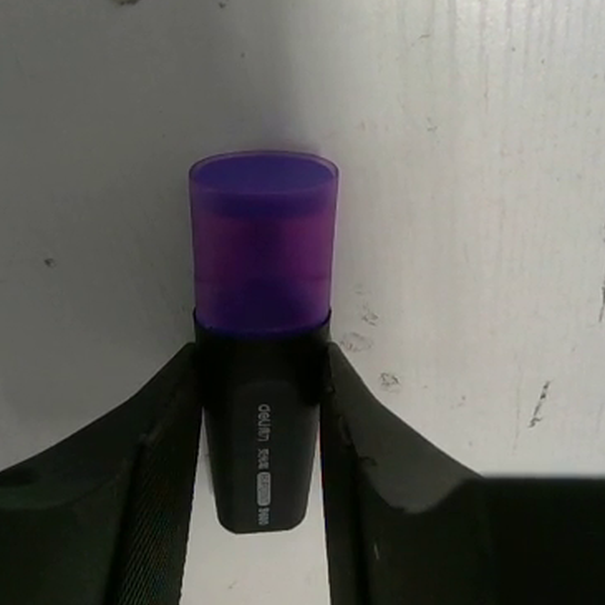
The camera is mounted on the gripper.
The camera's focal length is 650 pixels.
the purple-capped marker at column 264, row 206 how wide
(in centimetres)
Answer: 2.6 centimetres.
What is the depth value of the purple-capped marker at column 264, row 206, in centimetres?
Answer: 11.1 centimetres.
